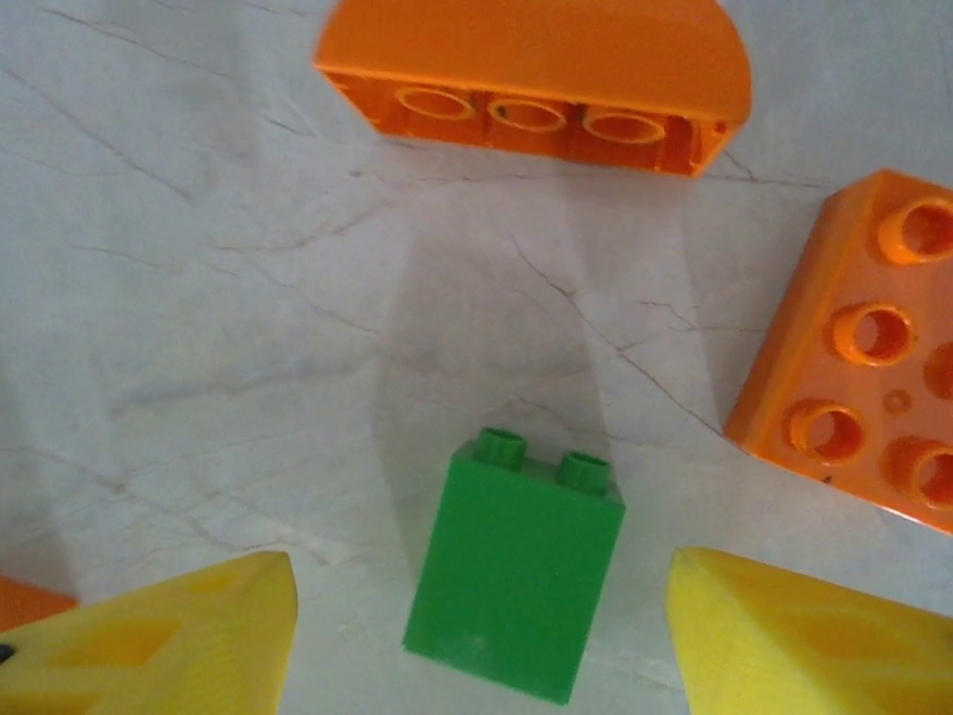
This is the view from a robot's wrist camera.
Query: how wide the green brick seen at (524, 535) is? Give it in centimetres.
Result: 3.0cm
Query: Compute the depth of the green brick seen at (524, 535) in camera coordinates. Give it in centimetres.
Result: 10.2cm
